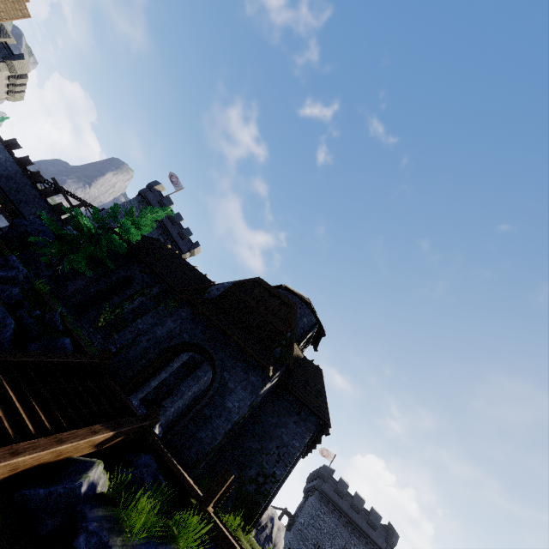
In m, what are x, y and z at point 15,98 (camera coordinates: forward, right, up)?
(37.84, -35.66, 24.30)

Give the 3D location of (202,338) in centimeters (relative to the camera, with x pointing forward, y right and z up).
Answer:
(1385, -366, -322)

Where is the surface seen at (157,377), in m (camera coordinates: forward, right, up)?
(15.36, -6.55, -5.74)

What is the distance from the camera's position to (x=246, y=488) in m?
12.4

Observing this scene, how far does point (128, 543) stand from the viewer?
5527 mm

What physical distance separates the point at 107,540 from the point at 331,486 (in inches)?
1686

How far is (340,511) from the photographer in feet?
121

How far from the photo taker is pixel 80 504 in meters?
5.70

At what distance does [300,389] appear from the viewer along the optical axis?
1540 centimetres

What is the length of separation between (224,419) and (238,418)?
0.57m

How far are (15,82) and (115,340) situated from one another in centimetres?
3818

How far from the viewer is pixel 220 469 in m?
12.8

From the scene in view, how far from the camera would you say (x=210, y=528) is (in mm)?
7352

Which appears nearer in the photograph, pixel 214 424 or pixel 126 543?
pixel 126 543

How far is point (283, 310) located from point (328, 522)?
37.8m

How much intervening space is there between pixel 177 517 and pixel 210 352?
668 cm

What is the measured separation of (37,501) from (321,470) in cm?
4353

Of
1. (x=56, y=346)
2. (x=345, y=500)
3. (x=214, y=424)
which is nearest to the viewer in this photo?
(x=56, y=346)

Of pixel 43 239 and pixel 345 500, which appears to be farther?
pixel 345 500

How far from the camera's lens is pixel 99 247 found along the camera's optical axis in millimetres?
18156

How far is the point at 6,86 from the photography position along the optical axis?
3403cm

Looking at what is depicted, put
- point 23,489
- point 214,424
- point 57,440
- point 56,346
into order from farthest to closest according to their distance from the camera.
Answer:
point 214,424 > point 56,346 > point 57,440 > point 23,489

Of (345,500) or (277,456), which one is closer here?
(277,456)
